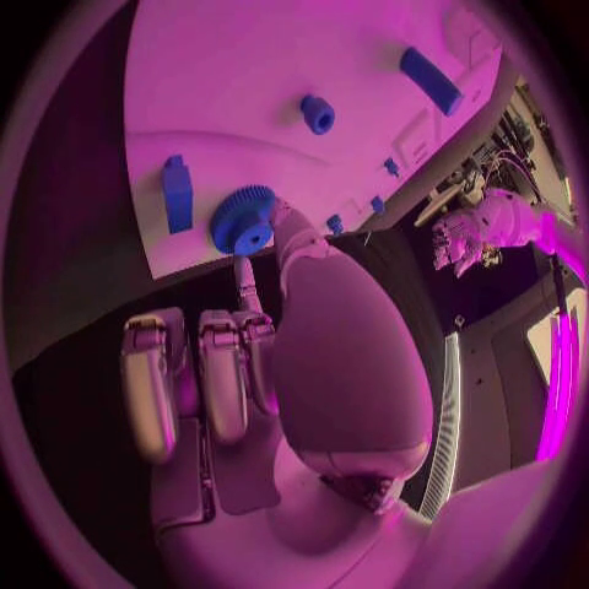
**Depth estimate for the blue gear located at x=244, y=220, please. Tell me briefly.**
4.4 in.

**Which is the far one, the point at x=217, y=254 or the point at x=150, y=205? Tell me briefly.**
The point at x=217, y=254, by depth.

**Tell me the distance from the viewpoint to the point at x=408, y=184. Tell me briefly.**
10.9 in, roughly.

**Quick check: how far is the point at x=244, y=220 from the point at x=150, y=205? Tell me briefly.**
Somewhere around 2.5 in.

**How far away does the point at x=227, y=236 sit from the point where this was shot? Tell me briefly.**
Estimated at 4.6 in.

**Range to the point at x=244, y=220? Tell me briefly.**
Maybe 4.4 in.

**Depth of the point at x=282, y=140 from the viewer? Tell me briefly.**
It's roughly 3.0 in from the lens.

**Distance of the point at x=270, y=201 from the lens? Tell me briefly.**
Estimated at 4.6 in.

